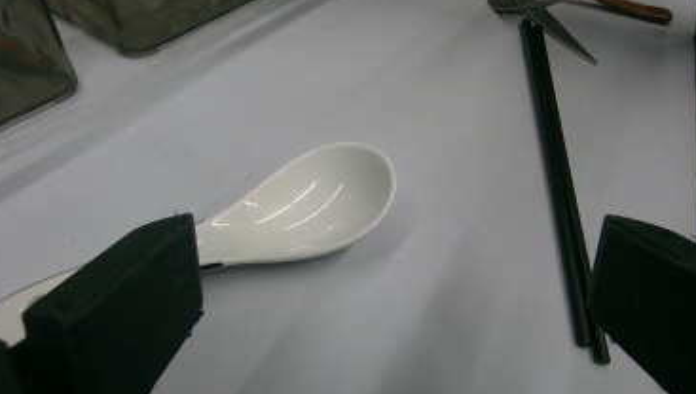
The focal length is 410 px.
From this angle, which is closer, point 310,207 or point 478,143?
point 310,207

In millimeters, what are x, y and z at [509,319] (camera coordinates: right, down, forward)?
(58, 44, 145)

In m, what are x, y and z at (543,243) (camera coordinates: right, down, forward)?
(0.082, 0.019, 0.169)

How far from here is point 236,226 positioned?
0.452 ft

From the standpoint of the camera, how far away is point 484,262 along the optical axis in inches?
6.26

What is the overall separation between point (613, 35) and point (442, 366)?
30.1 centimetres

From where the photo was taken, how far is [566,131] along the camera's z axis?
0.724 feet

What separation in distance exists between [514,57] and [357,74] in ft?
0.37

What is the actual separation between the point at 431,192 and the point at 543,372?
0.264ft

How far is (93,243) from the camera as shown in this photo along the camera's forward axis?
0.14 m

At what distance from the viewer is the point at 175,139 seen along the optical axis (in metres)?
0.18

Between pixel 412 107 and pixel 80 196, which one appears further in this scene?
pixel 412 107

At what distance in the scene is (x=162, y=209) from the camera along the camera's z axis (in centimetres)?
15.3

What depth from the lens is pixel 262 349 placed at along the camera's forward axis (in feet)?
0.41

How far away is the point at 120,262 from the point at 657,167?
24.9cm

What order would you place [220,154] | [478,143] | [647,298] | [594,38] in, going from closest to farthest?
[647,298]
[220,154]
[478,143]
[594,38]

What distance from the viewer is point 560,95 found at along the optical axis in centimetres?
24.2

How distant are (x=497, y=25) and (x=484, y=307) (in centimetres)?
22.2

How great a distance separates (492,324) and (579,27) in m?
0.27

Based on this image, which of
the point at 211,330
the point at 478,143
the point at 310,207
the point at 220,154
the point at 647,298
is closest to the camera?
the point at 647,298

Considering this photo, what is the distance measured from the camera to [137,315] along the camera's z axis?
0.07 m

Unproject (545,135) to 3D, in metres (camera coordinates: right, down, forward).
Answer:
(0.103, -0.032, 0.212)

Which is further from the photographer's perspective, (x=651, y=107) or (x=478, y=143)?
(x=651, y=107)
